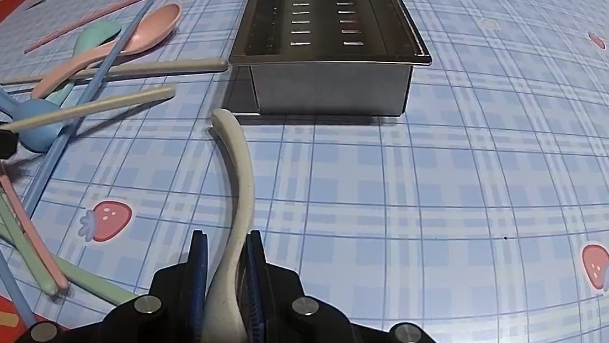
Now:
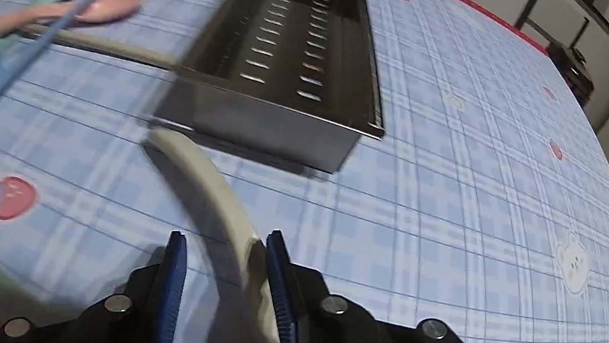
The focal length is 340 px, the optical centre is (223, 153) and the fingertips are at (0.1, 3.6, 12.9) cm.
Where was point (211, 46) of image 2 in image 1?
[252, 38]
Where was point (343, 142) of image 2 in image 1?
[398, 82]
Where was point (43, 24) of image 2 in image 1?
[92, 67]
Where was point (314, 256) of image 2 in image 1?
[404, 192]
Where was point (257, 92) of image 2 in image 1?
[306, 57]
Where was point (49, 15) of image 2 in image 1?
[94, 58]
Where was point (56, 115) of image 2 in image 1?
[130, 138]
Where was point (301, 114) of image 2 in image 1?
[350, 63]
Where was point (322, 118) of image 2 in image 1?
[371, 61]
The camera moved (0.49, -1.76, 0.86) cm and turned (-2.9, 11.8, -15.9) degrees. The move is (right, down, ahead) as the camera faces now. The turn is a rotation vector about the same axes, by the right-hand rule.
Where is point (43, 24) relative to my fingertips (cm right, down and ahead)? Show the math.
Same point in image 1: (92, 67)
Lens distortion: too large to triangulate
Estimated depth ≈ 21.2 cm
Right of the camera ≈ -13.3 cm
Down from the camera ≈ -9.5 cm
From the fingertips = (right, down, depth) - fingertips = (-13.3, -9.5, 21.2) - (0.1, 3.6, 12.9) = (-13.4, -13.1, 8.3) cm
Between the fingers? no
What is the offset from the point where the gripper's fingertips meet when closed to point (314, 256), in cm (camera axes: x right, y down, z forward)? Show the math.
Same point in image 1: (404, 192)
Lens distortion: too large to triangulate
Estimated depth ≈ 14.3 cm
Right of the camera ≈ 4.0 cm
Down from the camera ≈ 4.6 cm
From the fingertips = (right, down, depth) - fingertips = (4.0, 4.6, 14.3) - (0.1, 3.6, 12.9) = (3.9, 1.0, 1.4) cm
Between the fingers? maybe
